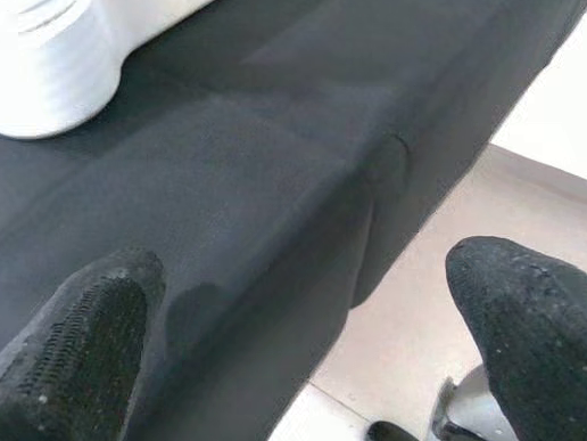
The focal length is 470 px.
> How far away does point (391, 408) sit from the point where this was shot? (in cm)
80 cm.
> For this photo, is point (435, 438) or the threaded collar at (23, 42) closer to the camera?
The threaded collar at (23, 42).
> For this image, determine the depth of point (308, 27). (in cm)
23 cm.
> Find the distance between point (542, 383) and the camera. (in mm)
72 mm.
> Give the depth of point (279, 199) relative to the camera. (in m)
0.18 m.
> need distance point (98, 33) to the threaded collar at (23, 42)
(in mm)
33 mm.
